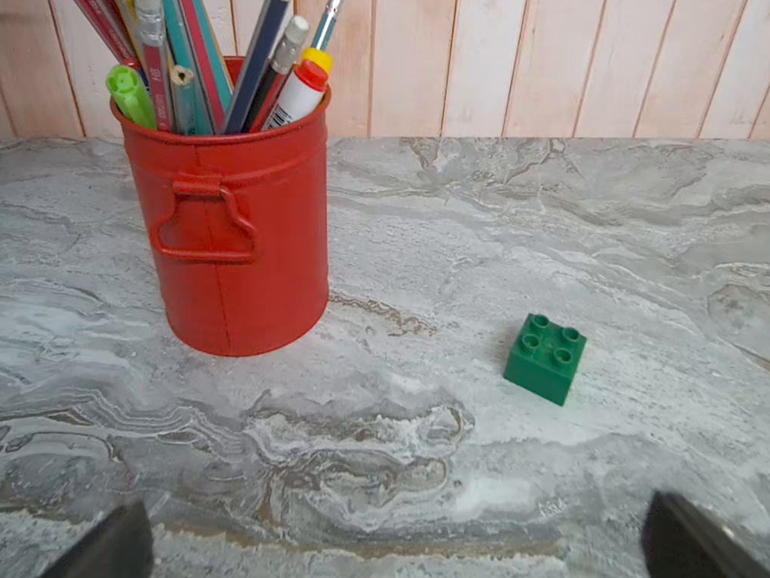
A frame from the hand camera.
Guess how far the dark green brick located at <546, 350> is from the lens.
That's 10.1 inches.
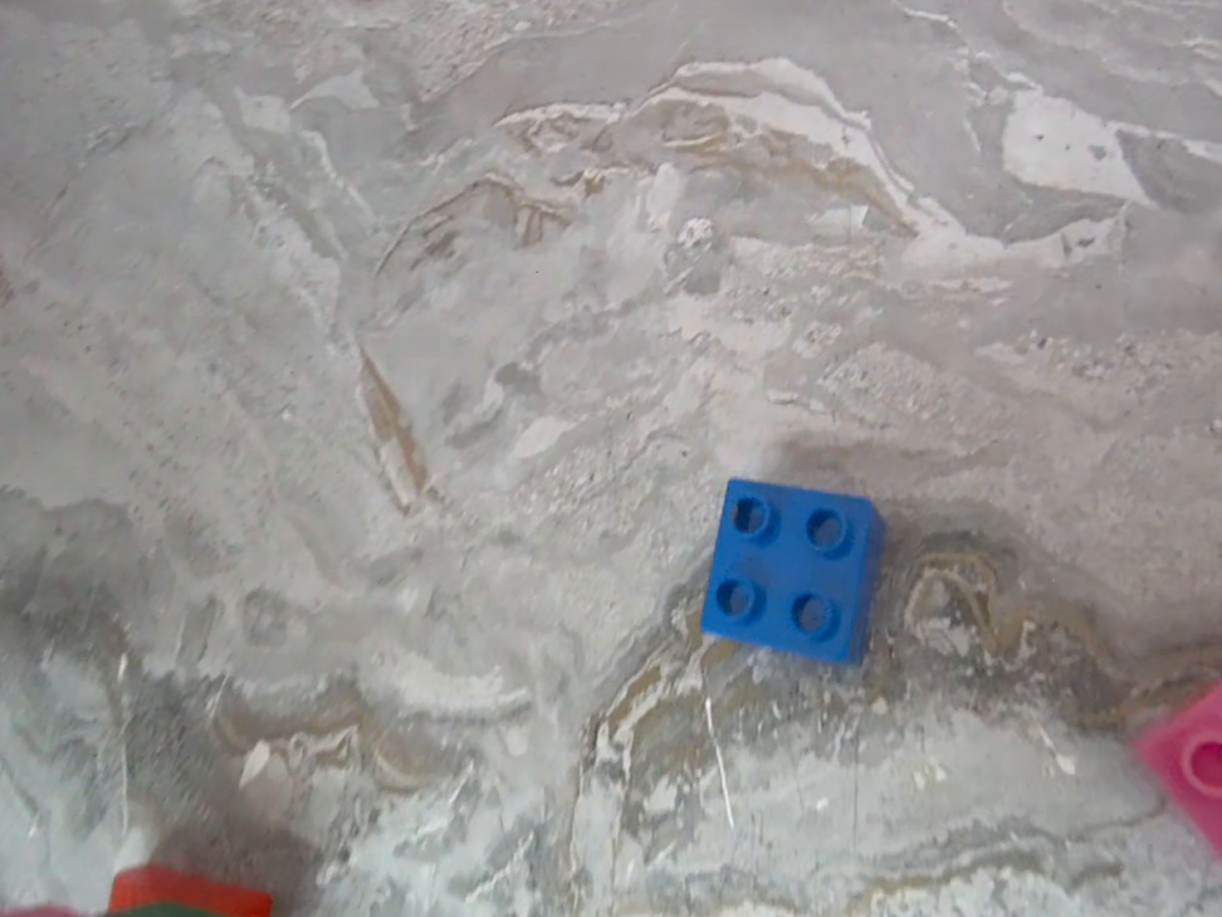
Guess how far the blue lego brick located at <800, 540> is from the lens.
That's 7.0 inches.
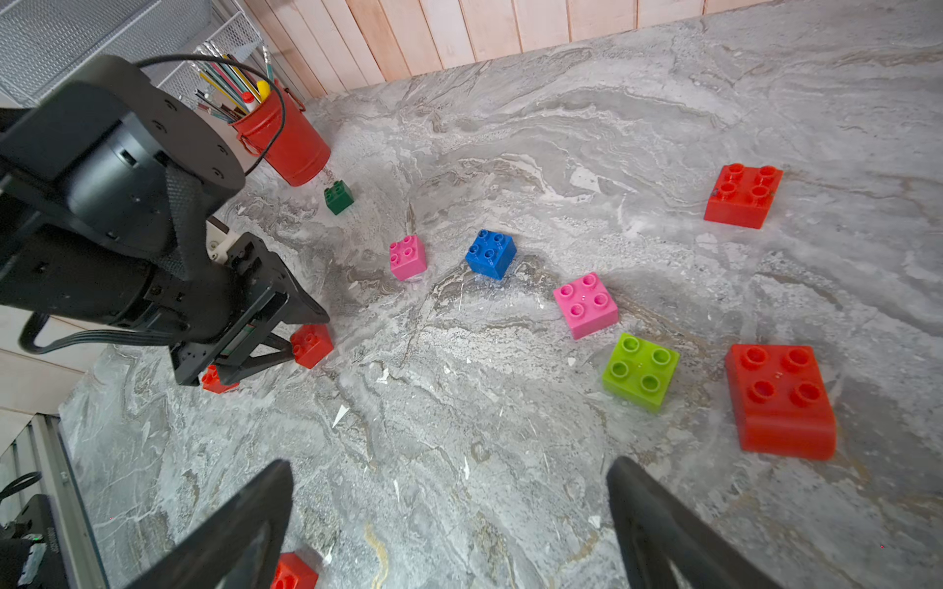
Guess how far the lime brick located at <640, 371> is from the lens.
That's 7.6 inches.
